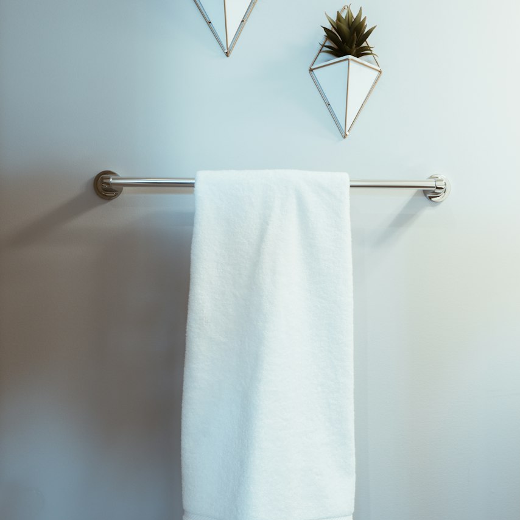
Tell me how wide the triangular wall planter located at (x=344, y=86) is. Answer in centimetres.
Roughly 8.7 cm.
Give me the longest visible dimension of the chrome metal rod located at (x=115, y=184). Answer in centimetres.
around 50.6 cm
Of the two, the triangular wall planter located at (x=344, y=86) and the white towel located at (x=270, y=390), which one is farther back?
That would be the triangular wall planter.
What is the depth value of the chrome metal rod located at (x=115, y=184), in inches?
About 38.6 in.
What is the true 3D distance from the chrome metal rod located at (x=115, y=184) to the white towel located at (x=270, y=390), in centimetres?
Looks like 34.7 cm.
